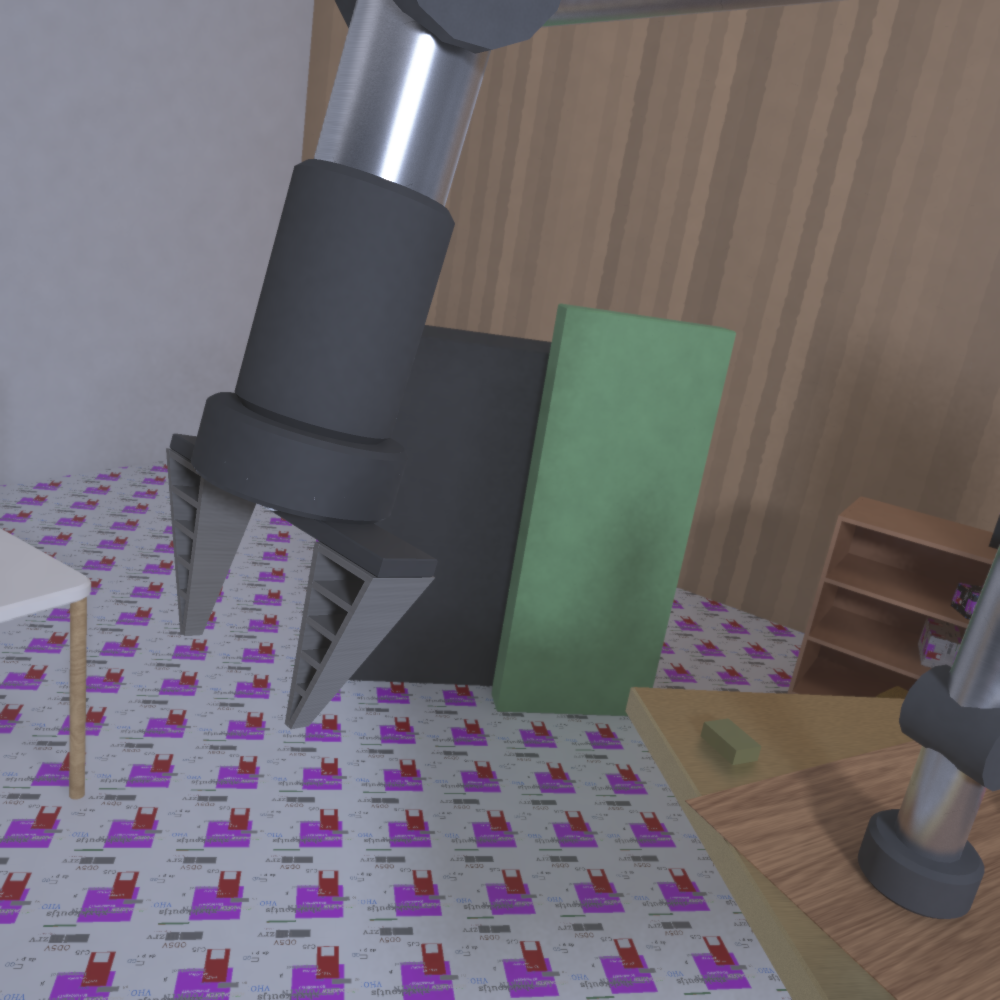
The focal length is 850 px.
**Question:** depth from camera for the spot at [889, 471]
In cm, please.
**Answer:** ~279 centimetres.

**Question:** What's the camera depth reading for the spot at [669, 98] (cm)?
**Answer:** ~297 centimetres.

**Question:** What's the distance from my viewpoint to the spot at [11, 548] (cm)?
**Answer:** ~164 centimetres.

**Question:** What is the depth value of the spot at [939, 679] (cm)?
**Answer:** ~55 centimetres.

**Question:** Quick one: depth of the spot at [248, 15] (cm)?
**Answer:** ~348 centimetres.

